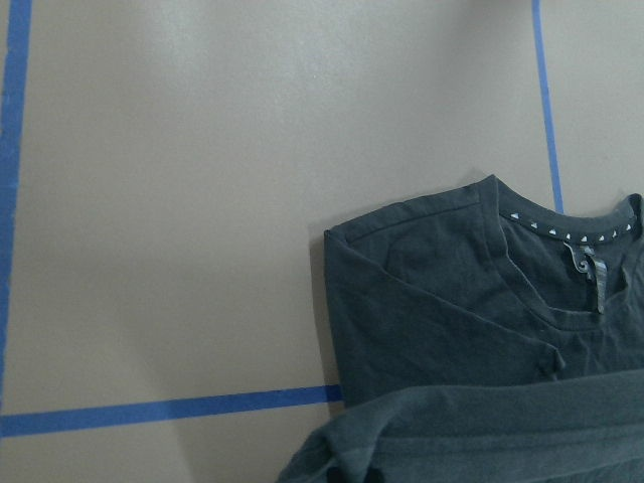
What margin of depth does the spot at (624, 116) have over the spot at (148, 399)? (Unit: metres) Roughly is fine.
0.22
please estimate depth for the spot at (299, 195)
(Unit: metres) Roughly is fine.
0.30
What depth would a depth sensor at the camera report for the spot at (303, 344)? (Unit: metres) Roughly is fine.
0.28
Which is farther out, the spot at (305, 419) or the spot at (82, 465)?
spot at (305, 419)
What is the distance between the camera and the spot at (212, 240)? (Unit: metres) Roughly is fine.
0.27
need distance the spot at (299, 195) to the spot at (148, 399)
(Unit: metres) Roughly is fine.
0.15
